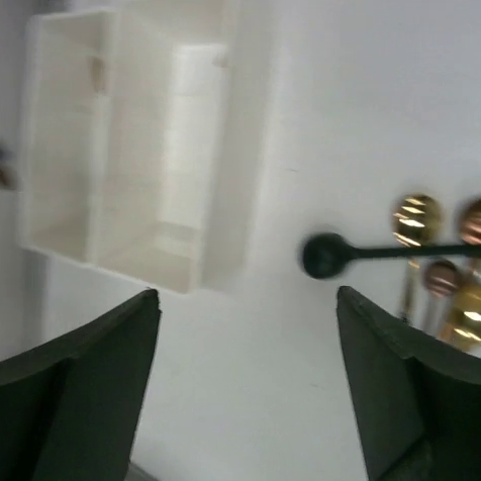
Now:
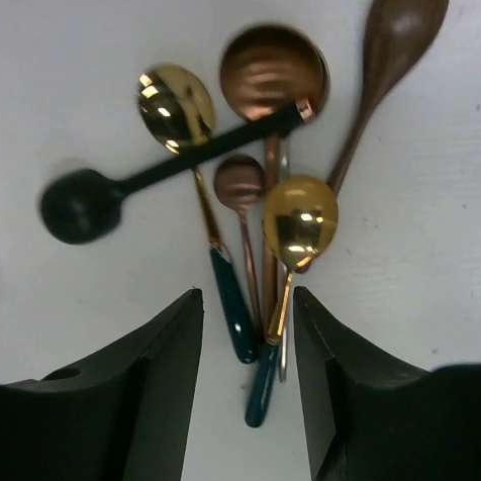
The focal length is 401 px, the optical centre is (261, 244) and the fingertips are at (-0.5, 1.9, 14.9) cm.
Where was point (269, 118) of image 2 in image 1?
out of view
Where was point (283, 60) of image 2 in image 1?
out of view
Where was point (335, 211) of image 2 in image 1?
out of view
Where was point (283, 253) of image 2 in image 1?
[453, 333]
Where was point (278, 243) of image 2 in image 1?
[452, 325]
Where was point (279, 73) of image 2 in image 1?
out of view
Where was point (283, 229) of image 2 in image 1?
[459, 318]
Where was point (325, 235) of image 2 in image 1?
out of view
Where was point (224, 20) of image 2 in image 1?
[472, 183]
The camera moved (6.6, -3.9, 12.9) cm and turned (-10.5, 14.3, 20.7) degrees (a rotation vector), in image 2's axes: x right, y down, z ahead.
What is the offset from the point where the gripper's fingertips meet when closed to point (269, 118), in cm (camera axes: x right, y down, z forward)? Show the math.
Match in image 1: out of view, so can't triangulate
Depth by eye ≈ 19.6 cm
Right of the camera = (x - centre x) · depth / focal length = (269 - 261) · 19.6 / 401 = 0.4 cm
Down from the camera = (y - centre y) · depth / focal length = (118 - 244) · 19.6 / 401 = -6.2 cm
Offset = (right, down, depth) - fingertips = (0.4, -6.2, 19.6) - (-0.5, 1.9, 14.9) = (0.9, -8.1, 4.7) cm
If I closed now, would that point be between the fingertips? no
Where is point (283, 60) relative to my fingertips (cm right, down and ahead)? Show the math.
Match in image 1: out of view, so can't triangulate
Depth by eye ≈ 17.6 cm
Right of the camera = (x - centre x) · depth / focal length = (283 - 261) · 17.6 / 401 = 1.0 cm
Down from the camera = (y - centre y) · depth / focal length = (60 - 244) · 17.6 / 401 = -8.1 cm
Offset = (right, down, depth) - fingertips = (1.0, -8.1, 17.6) - (-0.5, 1.9, 14.9) = (1.5, -10.0, 2.7) cm
If I closed now, would that point be between the fingertips? no
